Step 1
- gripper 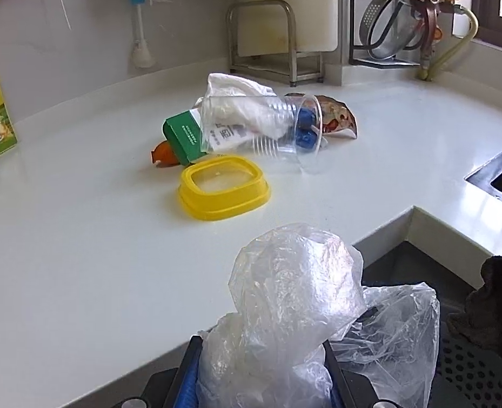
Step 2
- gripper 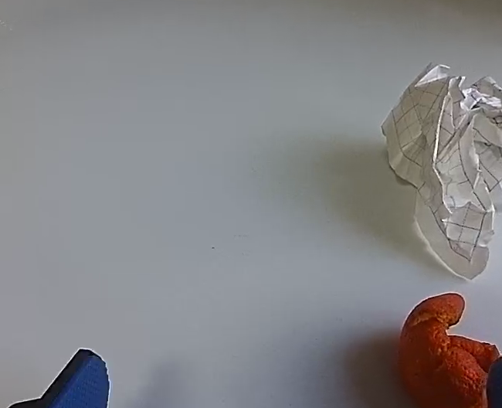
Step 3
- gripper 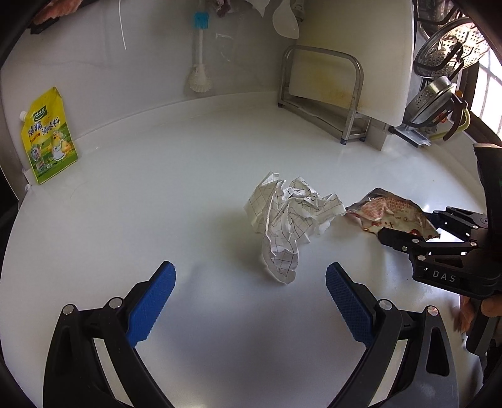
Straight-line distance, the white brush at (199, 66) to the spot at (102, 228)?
34.1 centimeters

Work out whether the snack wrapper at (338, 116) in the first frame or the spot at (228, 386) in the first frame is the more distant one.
the snack wrapper at (338, 116) in the first frame

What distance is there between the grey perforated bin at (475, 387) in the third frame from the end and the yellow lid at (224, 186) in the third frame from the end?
30.5 centimeters

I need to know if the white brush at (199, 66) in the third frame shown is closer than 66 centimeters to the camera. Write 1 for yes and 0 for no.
1

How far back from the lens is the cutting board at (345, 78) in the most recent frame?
24.8 centimeters

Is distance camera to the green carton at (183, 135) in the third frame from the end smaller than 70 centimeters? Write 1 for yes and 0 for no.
1

